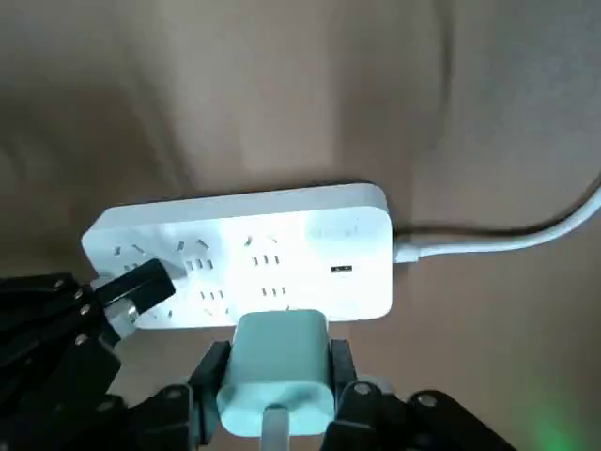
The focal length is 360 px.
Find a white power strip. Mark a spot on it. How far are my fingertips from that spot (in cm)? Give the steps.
Where the fingertips would meet: at (281, 354), depth ≈ 15.6 cm
White power strip: at (307, 248), depth ≈ 20.7 cm
Ahead = object depth - fingertip depth = 20.7 - 15.6 = 5.1 cm
Right of the fingertips ≈ 1.2 cm
Down from the fingertips ≈ -4.2 cm
Total distance = √(ahead² + right² + down²) = √(5.1² + 1.2² + (-4.2)²) = 6.7 cm
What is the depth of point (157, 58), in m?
0.180
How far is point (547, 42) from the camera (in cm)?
16.9
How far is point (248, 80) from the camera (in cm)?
18.4
